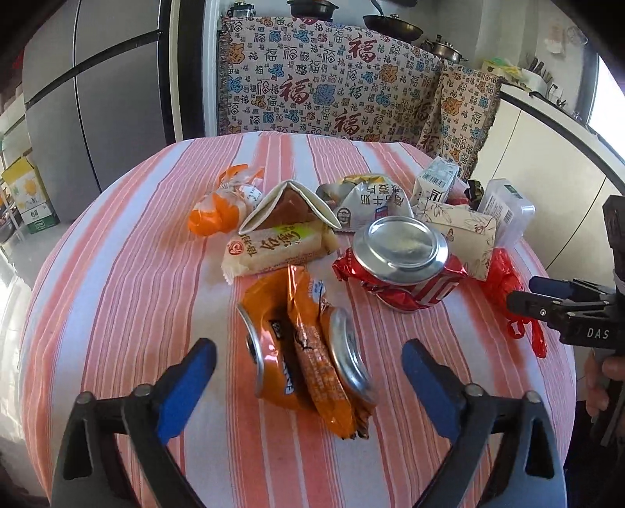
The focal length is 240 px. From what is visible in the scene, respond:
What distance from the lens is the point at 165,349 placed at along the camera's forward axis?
5.10 inches

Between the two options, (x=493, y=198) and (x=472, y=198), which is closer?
(x=493, y=198)

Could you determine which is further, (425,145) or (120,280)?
(425,145)

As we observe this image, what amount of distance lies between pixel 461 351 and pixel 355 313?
0.093m

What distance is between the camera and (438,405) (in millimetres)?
69

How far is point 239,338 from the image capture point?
0.143 metres

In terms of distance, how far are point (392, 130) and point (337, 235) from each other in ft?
3.333

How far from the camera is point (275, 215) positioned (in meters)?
0.178

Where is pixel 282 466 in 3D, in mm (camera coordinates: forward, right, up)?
(97, -14, -105)

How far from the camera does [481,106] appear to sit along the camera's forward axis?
1.964ft

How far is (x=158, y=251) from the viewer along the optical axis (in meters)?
0.178

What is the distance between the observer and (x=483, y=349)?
0.155m

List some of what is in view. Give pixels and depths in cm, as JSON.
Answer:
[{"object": "orange snack wrapper", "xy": [320, 375], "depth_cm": 9.2}, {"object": "knotted orange-and-white plastic wrapper", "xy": [222, 201], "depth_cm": 17.1}, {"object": "crushed orange drink can", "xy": [273, 352], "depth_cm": 9.6}, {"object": "pale yellow wrapped snack bar", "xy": [277, 248], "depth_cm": 16.7}, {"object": "crumpled red drink can", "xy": [402, 266], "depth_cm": 13.6}, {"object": "folded cream printed paper carton", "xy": [457, 231], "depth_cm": 18.0}]

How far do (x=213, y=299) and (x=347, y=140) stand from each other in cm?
37.1

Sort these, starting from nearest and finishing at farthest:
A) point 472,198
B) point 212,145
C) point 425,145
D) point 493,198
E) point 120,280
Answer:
point 120,280 → point 493,198 → point 472,198 → point 212,145 → point 425,145

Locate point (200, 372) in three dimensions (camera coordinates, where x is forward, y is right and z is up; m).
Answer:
(0.089, -0.047, -0.044)

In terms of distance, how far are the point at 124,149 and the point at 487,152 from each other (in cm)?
147.6

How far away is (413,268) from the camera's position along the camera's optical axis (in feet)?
0.444
